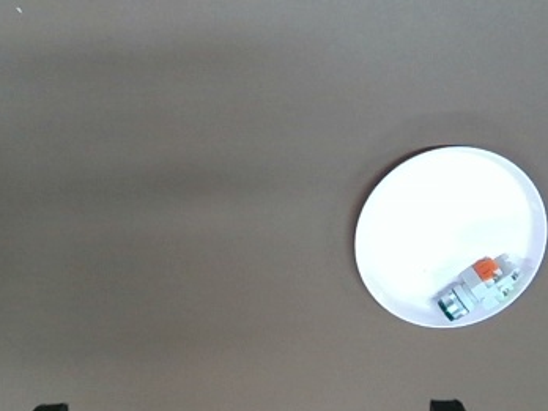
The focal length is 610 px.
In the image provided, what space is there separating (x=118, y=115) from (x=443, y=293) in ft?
1.18

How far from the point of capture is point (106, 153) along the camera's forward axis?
1.875ft

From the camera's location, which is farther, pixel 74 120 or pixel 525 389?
pixel 525 389

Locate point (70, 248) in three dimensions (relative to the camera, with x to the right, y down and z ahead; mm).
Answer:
(-199, 41, 601)

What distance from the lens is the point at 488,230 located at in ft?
1.94

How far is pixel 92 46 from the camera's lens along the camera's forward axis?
1.776 ft

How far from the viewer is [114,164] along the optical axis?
575mm

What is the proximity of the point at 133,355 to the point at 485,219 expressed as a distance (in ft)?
1.25

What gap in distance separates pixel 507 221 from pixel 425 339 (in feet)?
0.49

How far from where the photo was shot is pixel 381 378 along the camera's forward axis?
647 millimetres

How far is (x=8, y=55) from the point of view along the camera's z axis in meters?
0.54

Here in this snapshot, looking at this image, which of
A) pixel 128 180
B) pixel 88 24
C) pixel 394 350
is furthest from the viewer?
pixel 394 350

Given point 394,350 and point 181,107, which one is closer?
point 181,107

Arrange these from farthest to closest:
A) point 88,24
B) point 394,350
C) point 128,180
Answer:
point 394,350, point 128,180, point 88,24

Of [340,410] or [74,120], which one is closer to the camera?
[74,120]

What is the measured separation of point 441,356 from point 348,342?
0.330 ft

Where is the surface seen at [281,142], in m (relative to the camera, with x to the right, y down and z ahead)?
(0.007, -0.059, 0.569)

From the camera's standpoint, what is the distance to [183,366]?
641 mm

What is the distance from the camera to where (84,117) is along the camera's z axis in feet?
1.84

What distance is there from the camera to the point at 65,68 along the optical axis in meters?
0.55

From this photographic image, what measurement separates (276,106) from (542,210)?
0.27 meters

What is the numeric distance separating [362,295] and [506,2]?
30.8 centimetres

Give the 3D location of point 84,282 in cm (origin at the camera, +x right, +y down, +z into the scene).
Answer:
(-18.9, 7.7, 61.2)
